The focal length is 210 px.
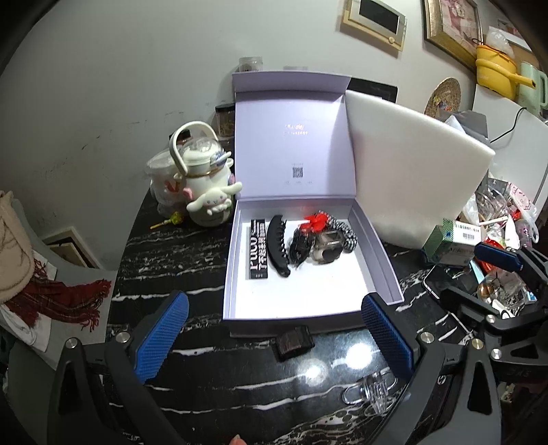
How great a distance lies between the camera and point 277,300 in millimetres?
286

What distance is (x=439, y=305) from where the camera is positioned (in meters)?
0.256

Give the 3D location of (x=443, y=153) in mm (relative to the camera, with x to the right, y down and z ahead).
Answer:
(255, -117, 221)

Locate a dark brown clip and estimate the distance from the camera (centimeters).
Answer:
(295,342), 20.8 centimeters

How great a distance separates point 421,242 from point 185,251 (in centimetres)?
44.9

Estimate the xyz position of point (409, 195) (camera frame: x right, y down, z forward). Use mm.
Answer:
(232, -61, 300)

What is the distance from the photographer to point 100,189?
0.513 m

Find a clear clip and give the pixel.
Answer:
[372,390]

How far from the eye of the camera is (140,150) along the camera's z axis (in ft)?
1.594

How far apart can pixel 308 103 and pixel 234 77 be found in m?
0.152

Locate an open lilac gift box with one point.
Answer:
(301, 305)

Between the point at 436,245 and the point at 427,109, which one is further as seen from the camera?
the point at 427,109

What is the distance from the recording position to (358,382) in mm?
195

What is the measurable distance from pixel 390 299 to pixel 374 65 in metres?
0.654

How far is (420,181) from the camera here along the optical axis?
274 millimetres

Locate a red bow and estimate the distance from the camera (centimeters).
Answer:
(315, 221), 35.9 centimeters

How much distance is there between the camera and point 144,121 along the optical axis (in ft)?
1.429

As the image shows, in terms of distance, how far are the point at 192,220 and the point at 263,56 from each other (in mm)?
444

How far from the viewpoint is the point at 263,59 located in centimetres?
40.3

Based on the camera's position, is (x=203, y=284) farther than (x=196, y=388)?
Yes

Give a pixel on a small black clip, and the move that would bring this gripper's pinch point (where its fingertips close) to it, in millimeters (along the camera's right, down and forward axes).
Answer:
(300, 245), offset (44, -13, 197)

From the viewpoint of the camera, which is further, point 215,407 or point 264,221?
point 264,221

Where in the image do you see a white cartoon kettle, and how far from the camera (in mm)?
[204, 185], 324 mm
